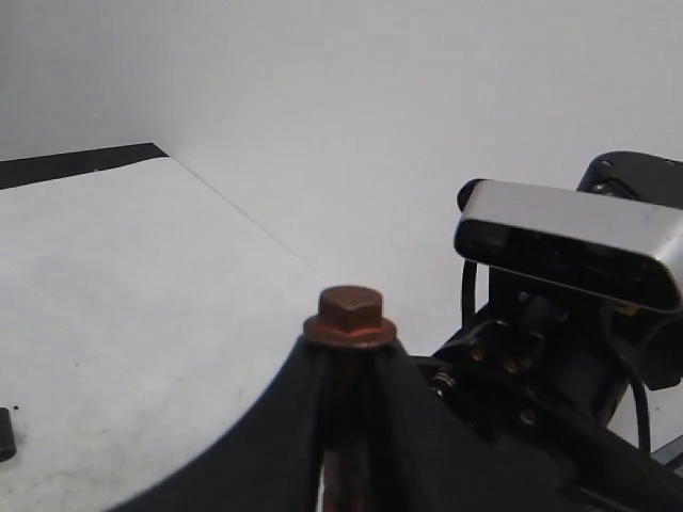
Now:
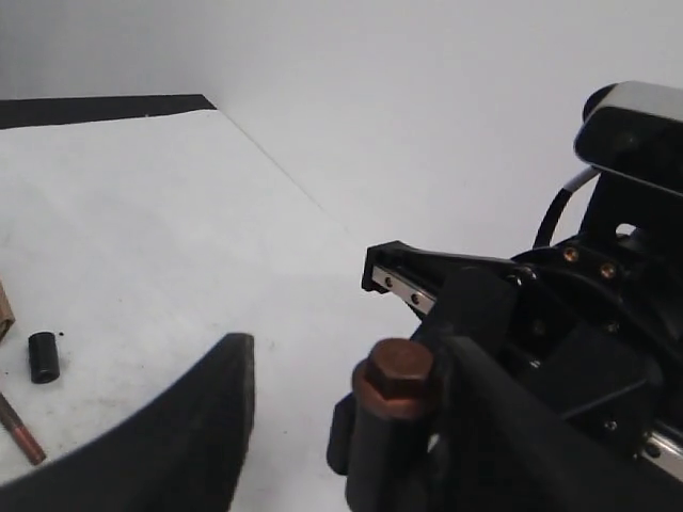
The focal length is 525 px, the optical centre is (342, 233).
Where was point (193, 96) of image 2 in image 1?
[143, 145]
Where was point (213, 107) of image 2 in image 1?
[165, 154]
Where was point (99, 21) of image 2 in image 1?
[43, 79]
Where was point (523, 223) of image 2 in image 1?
hidden
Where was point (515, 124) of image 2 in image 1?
[460, 149]
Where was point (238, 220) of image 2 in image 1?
[197, 267]
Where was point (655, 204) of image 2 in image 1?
moved
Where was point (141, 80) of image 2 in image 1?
[89, 133]
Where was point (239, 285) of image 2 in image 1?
[202, 334]
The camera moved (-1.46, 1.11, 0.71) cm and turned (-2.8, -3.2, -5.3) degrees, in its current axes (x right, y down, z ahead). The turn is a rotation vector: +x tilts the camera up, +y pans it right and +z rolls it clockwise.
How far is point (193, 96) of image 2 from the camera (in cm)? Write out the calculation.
Match in image 1: (143, 145)
Lens distortion: small
With the camera's turn undone = (143, 145) rotated by (2.8, 3.2, 5.3) degrees = (184, 104)
Parallax in x = 184 − 193 = -9 px, too small to triangulate
Estimated depth ≈ 82.1 cm
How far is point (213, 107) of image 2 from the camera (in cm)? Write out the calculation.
Match in image 1: (165, 154)
Lens distortion: small
With the camera's turn undone = (165, 154) rotated by (2.8, 3.2, 5.3) degrees = (205, 115)
Parallax in x = 205 − 213 = -8 px, too small to triangulate
Estimated depth ≈ 83.5 cm
